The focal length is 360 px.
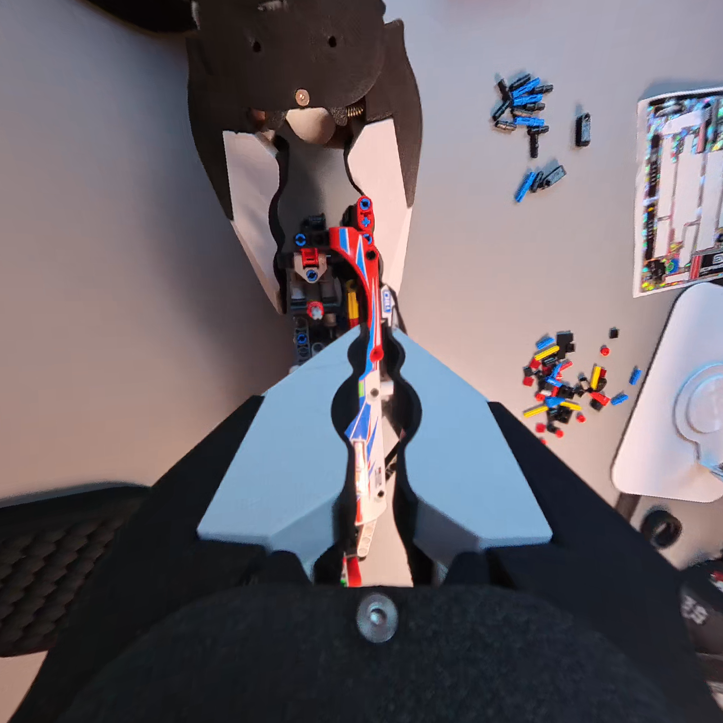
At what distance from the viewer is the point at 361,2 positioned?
139 mm

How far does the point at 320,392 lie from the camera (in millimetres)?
98

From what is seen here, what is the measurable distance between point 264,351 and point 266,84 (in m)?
0.18

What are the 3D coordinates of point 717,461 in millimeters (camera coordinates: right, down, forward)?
(394, 111, 380)

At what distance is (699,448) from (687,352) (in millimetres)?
114

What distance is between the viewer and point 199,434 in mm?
303

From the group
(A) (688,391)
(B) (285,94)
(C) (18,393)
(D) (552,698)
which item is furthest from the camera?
(A) (688,391)

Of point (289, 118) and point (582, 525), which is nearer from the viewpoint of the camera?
point (582, 525)

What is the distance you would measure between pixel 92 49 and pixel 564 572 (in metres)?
0.35

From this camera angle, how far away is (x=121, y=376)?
0.28 metres

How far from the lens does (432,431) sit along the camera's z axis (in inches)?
3.32

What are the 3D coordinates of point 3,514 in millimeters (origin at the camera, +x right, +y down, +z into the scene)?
(-269, 115, 287)

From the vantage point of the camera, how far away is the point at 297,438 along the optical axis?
0.275ft

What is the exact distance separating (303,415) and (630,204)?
364 millimetres

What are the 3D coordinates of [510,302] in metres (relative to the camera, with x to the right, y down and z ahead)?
(0.132, -0.052, 0.313)

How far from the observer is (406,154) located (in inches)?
6.81

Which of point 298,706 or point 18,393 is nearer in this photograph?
point 298,706

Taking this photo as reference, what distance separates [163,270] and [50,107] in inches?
4.42

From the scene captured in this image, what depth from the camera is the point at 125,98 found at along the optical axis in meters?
0.24

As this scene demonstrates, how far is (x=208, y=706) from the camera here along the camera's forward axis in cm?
4.3

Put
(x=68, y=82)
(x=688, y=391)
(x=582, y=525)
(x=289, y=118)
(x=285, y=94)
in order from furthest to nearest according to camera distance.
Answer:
(x=688, y=391), (x=68, y=82), (x=289, y=118), (x=285, y=94), (x=582, y=525)

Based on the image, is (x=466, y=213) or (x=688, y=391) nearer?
(x=466, y=213)

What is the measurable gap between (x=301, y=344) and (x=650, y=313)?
34.1 centimetres
